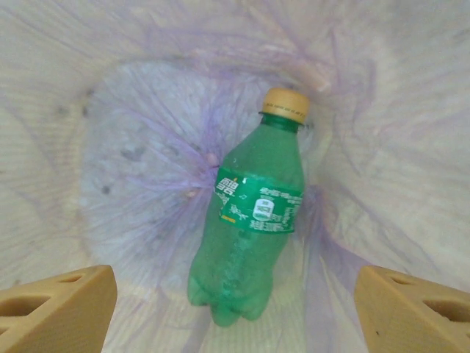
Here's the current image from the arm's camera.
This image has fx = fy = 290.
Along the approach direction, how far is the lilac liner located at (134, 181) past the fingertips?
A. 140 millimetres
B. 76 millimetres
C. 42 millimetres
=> A
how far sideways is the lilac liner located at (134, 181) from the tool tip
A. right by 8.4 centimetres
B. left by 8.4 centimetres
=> B
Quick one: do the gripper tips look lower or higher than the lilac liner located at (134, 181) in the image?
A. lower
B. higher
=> A
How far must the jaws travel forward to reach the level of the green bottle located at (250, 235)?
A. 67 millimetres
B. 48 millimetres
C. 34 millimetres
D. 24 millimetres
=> A
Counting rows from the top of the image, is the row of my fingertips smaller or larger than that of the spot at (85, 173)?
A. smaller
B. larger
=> B
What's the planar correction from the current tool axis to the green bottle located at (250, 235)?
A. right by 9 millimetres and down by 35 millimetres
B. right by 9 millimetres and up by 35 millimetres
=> A
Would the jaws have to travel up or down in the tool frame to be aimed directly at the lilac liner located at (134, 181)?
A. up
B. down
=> B
